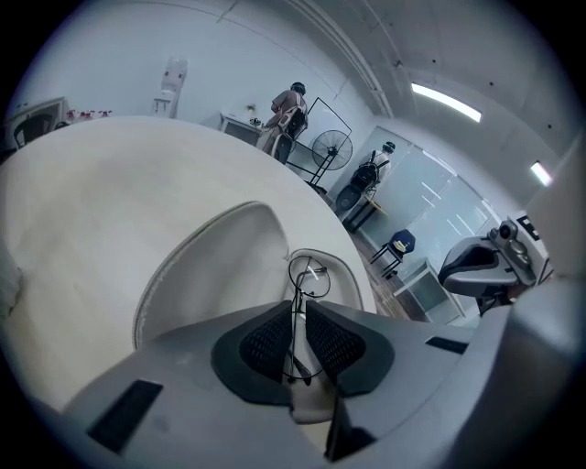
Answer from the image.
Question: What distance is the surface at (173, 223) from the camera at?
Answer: 0.13 m

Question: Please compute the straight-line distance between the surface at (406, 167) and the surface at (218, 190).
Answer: 3.64 m

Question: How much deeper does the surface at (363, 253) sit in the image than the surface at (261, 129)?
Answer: 0.61 m

